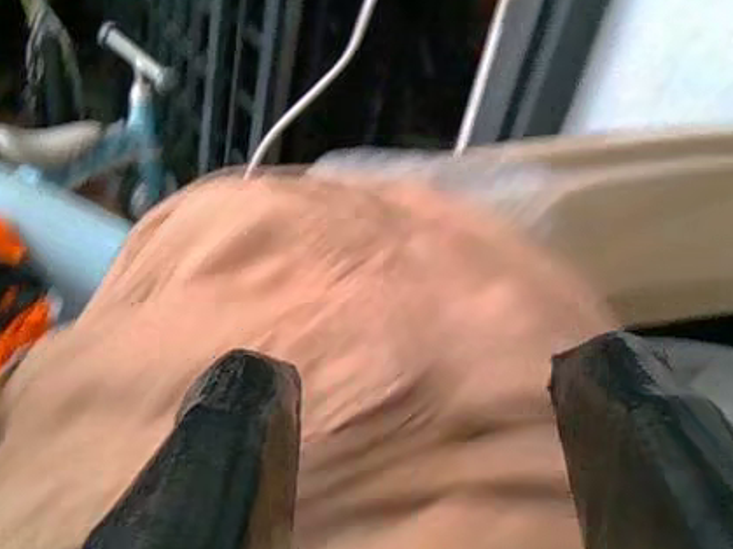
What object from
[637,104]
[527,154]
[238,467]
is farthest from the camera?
[637,104]

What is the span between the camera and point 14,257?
583 millimetres

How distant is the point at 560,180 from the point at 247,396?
243mm

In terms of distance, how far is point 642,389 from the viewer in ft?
0.26

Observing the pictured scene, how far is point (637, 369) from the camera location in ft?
0.27

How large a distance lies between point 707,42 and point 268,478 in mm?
685

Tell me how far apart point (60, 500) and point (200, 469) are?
0.375ft

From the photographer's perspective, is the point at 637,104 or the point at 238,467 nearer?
the point at 238,467

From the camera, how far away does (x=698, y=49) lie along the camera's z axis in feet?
2.12

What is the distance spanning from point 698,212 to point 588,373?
0.931ft

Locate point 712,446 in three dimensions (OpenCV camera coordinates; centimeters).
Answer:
(3.3, 1.7, 6.7)

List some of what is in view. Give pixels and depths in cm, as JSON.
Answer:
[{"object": "garment", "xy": [401, 506], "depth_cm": 13.8}]

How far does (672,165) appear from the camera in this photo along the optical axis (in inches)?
13.10

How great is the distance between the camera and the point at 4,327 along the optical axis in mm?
529

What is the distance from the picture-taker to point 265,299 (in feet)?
0.61

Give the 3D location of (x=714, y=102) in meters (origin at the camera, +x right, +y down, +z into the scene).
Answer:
(0.308, -0.152, 0.635)

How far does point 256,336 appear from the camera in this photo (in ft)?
0.57

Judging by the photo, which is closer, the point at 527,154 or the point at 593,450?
the point at 593,450
